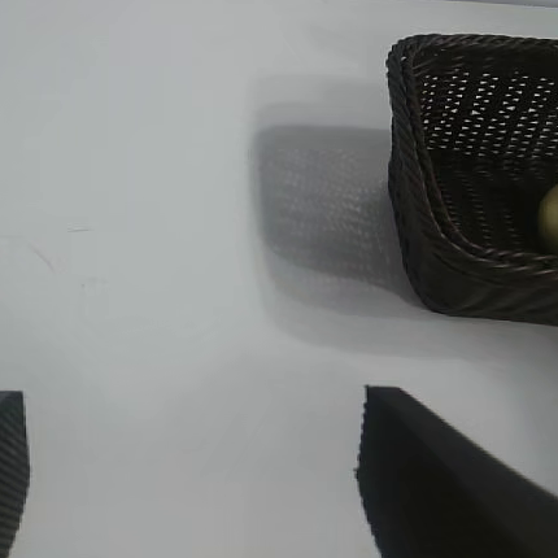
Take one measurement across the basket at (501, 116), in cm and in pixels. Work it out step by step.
Physical size ≈ 19.3 cm
Edges: (497, 36), (497, 318)
Size in the image = 318 - 36 = 282 px
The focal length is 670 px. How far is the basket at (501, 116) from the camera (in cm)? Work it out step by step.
Depth = focal length * physical size / size in the image = 670 * 19.3 / 282 = 45.9 cm
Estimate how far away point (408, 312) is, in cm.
43.6
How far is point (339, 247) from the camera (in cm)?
46.6
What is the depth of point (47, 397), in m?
0.379
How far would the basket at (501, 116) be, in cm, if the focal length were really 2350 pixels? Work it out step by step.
Depth = focal length * physical size / size in the image = 2350 * 19.3 / 282 = 160.8 cm
